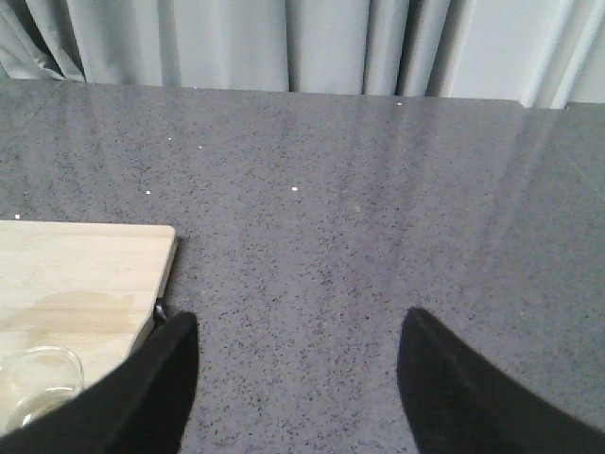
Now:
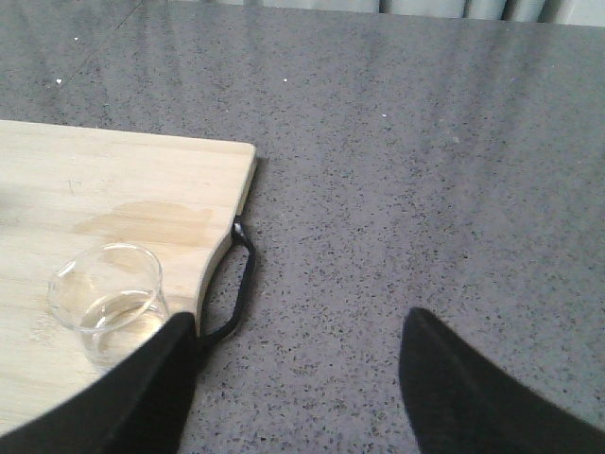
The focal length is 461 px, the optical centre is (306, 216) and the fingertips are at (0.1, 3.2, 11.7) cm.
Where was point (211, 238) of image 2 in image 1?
[133, 324]
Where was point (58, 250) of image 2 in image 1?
out of view
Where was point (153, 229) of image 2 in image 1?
[76, 319]
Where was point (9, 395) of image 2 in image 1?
out of view
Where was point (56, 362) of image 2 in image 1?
out of view
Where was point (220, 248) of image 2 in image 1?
[142, 332]
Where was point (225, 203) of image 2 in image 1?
[146, 287]
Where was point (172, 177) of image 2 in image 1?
[94, 265]
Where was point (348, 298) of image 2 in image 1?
[265, 367]
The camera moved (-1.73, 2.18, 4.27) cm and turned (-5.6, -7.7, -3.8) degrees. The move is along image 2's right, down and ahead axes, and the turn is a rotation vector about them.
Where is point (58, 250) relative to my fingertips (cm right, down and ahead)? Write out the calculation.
In image 1: out of view, so can't triangulate
Depth ≈ 30.3 cm
Right of the camera ≈ -16.1 cm
Down from the camera ≈ 2.2 cm
From the fingertips = (right, down, depth) - fingertips = (-16.1, 2.2, 30.3) - (0.1, 3.2, 11.7) = (-16.2, -1.0, 18.6) cm
Between the fingers? no
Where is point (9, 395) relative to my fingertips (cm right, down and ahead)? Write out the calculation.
In image 1: out of view, so can't triangulate
Depth ≈ 23.5 cm
Right of the camera ≈ -14.9 cm
Down from the camera ≈ 9.0 cm
From the fingertips = (right, down, depth) - fingertips = (-14.9, 9.0, 23.5) - (0.1, 3.2, 11.7) = (-15.0, 5.8, 11.8) cm
Between the fingers? no
